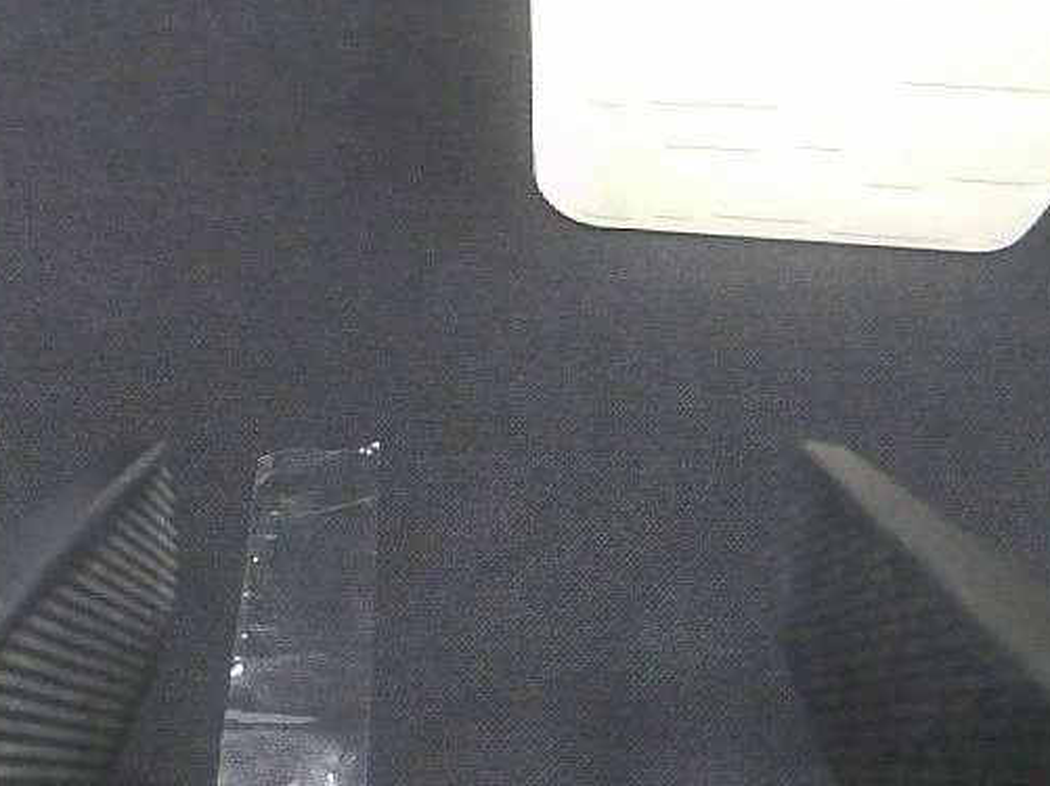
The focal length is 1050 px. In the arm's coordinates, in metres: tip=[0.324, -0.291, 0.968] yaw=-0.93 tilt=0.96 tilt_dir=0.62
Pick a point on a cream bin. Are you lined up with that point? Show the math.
Cream bin: at (812, 32)
Spot straight below the gripper: below the picture
Error right in the picture ~ 0.114 m
Error up in the picture ~ 0.202 m
Picture right, in the arm's axes = (cos(yaw), sin(yaw)) = (cos(-0.93), sin(-0.93)) = (0.598, -0.802)
Picture up, in the arm's axes = (-sin(yaw), cos(yaw)) = (0.802, 0.598)
Move = error right * picture right + error up * picture up = 0.114 * (0.598, -0.802) + 0.202 * (0.802, 0.598) = (0.230, 0.029) m
New position = tip + move = (0.324, -0.291) + (0.230, 0.029) = (0.554, -0.262) m
Length of the move = sqrt(0.230**2 + 0.029**2) = 0.232 m
Lined up (within 0.02 m)? 0.232 >= 0.02, so no
